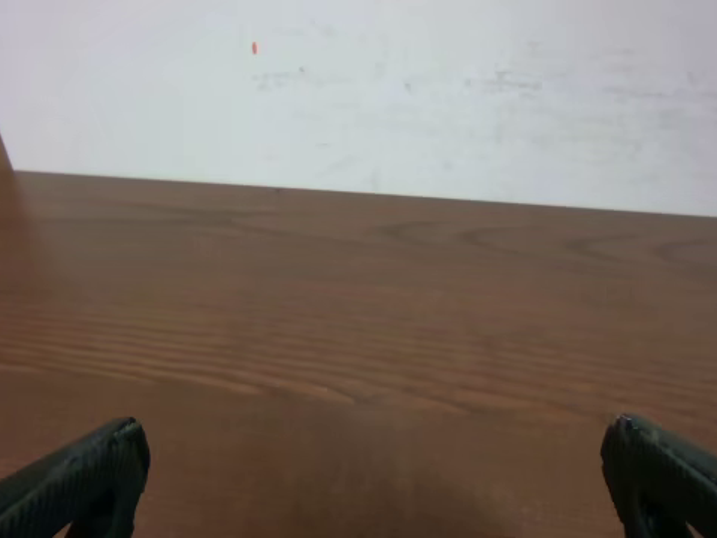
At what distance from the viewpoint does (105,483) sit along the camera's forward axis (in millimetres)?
83

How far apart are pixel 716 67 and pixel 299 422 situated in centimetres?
53.9

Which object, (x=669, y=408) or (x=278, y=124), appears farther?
(x=278, y=124)

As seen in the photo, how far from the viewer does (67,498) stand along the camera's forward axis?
0.073 meters

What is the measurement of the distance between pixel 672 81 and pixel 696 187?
13.4 cm

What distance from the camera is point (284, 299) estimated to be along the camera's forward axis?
1.367ft

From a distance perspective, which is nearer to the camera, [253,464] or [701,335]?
[253,464]

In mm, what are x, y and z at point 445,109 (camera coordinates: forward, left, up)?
(539, -98, 178)

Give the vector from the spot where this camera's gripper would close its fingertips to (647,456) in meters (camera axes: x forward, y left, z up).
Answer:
(-0.016, -0.046, 0.002)

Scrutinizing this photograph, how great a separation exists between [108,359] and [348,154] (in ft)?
1.140

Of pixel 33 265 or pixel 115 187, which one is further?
pixel 115 187

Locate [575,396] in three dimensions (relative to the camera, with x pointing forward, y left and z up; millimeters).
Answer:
(323, -148, -87)

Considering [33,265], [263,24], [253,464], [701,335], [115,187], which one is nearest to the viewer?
[253,464]

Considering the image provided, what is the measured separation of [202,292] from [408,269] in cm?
18.7

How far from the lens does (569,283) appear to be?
1.454 ft

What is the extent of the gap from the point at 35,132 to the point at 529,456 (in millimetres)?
667

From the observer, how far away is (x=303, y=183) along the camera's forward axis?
0.608 metres

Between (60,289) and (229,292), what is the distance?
14.5 cm

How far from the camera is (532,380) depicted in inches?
13.27

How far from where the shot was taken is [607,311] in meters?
0.405

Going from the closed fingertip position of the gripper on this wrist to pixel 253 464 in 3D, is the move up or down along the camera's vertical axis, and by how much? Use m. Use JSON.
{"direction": "down", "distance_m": 0.078}

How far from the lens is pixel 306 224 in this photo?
53.5 centimetres

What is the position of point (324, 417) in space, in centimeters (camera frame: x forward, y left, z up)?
(30.8, 2.1, -9.4)

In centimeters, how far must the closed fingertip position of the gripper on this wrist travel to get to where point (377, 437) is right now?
21.2

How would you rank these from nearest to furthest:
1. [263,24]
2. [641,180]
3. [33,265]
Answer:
[33,265] < [263,24] < [641,180]

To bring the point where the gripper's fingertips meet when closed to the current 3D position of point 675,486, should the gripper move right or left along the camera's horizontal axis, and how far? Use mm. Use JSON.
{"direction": "right", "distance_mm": 46}

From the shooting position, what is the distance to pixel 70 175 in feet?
2.115
